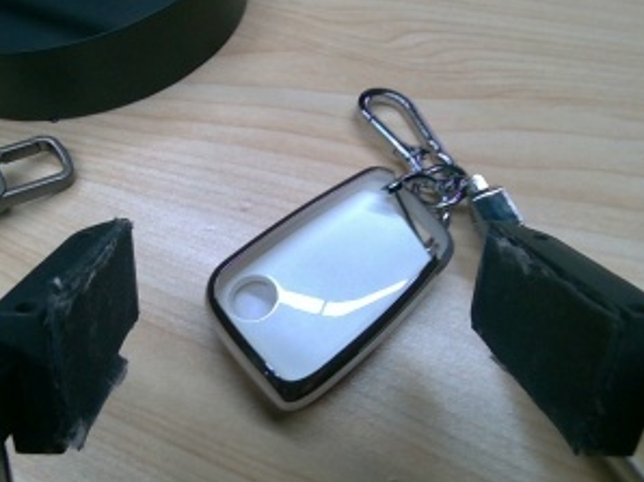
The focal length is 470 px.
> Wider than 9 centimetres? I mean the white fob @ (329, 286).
Nope.
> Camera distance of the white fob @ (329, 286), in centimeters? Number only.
12.2
